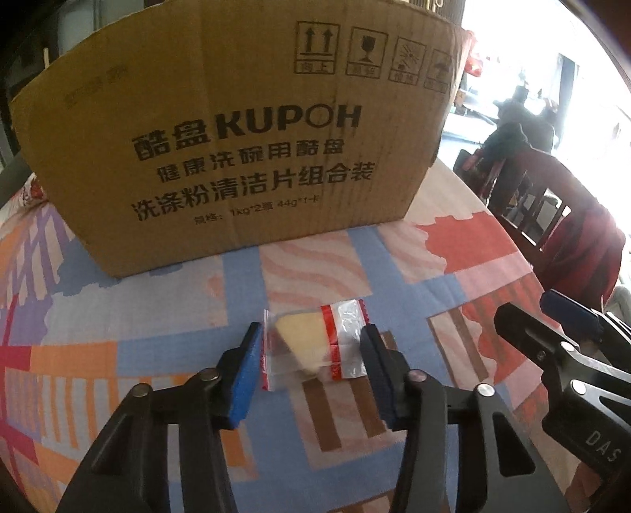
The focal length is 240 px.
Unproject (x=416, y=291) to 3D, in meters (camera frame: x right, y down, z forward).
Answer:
(0.067, 0.015, 0.146)

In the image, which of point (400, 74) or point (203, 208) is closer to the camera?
point (400, 74)

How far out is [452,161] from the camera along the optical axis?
1778mm

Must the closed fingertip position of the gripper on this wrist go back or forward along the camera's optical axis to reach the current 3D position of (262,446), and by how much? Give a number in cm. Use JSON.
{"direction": "back", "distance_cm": 3.9}

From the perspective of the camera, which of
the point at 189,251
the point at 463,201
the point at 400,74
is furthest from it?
the point at 463,201

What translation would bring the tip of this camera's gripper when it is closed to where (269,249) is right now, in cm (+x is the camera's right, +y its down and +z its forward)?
(-2.8, -4.7, 2.8)

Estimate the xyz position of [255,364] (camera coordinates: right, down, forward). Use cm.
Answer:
(-2.5, 4.2, 9.8)

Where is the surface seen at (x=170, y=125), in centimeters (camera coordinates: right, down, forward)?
(-5.7, -5.8, 7.3)

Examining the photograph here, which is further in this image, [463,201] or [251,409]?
[463,201]

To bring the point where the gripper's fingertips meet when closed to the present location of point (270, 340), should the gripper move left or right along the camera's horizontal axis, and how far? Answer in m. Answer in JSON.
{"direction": "left", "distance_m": 0.021}

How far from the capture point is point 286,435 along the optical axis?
96 mm

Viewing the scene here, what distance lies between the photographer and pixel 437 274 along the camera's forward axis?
0.507 ft

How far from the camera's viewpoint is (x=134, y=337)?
11.5 centimetres

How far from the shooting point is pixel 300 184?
0.123 m

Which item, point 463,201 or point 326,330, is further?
point 463,201

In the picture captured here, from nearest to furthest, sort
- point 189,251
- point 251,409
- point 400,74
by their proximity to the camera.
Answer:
point 400,74
point 251,409
point 189,251

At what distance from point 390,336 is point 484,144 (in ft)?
1.588

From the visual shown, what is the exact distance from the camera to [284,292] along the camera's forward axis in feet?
0.464

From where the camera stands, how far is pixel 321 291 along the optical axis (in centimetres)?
14.3

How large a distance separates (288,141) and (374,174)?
5.7 cm

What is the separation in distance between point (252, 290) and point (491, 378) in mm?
163

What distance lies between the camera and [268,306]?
0.136 metres

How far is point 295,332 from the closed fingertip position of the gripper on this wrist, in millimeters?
13

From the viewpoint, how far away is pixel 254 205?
12.7 cm

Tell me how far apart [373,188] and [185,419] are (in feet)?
0.485

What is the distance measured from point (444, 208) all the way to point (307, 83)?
0.576ft

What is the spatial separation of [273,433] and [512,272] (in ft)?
0.718
